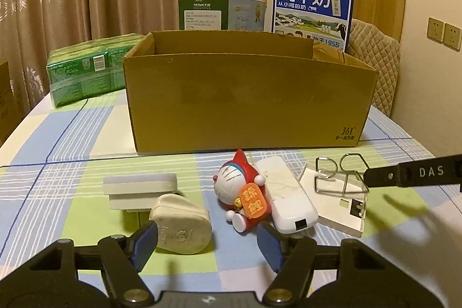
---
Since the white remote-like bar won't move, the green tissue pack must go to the right in the image to meet it.
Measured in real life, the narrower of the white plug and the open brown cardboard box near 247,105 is the white plug.
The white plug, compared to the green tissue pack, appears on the right side in the image.
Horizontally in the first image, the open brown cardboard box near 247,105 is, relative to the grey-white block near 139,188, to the right.
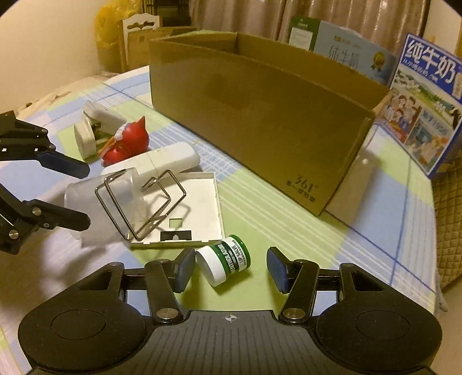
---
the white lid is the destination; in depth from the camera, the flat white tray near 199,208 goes closer
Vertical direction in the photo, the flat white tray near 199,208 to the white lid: down.
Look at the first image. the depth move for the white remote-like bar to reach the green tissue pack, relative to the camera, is farther
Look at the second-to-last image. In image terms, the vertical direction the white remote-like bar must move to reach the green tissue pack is up.
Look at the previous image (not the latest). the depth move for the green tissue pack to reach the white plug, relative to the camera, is closer
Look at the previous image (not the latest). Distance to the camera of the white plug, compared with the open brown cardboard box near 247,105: closer.
